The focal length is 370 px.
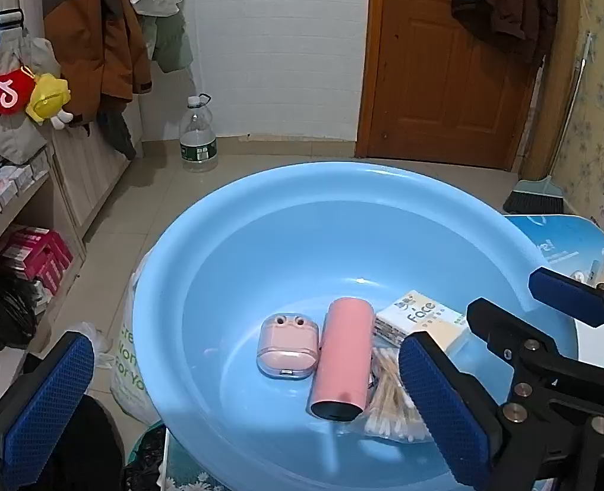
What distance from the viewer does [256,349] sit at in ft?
0.850

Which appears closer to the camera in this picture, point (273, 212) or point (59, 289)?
point (273, 212)

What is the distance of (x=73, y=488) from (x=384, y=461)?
56.4 cm

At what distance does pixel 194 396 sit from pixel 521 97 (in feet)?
6.348

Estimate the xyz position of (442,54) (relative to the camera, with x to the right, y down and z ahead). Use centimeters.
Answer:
(64.4, -81.1, 136.0)

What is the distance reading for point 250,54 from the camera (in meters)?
1.355

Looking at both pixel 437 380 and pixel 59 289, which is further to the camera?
pixel 59 289

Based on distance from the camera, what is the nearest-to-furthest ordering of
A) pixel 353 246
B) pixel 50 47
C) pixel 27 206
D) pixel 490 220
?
1. pixel 490 220
2. pixel 353 246
3. pixel 50 47
4. pixel 27 206

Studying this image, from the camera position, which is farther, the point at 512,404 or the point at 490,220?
the point at 490,220

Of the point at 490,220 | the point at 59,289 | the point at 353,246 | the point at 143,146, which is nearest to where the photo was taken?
the point at 490,220

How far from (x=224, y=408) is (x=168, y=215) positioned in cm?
118.2

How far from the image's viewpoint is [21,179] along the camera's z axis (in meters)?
0.679

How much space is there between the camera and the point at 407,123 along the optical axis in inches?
62.19

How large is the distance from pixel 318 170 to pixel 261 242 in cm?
7.2

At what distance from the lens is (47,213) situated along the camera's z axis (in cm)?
87.1

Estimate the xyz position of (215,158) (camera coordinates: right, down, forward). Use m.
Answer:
(-0.370, -0.376, 1.514)

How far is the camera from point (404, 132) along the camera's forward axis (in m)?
1.610

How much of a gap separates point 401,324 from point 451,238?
0.079 meters

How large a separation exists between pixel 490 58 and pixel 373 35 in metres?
0.584

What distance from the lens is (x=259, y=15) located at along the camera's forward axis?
124.6 cm

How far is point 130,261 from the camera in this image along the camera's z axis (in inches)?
42.87

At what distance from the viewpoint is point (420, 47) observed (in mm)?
1342

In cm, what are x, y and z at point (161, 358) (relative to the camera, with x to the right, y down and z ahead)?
(-6.1, 5.1, 14.8)
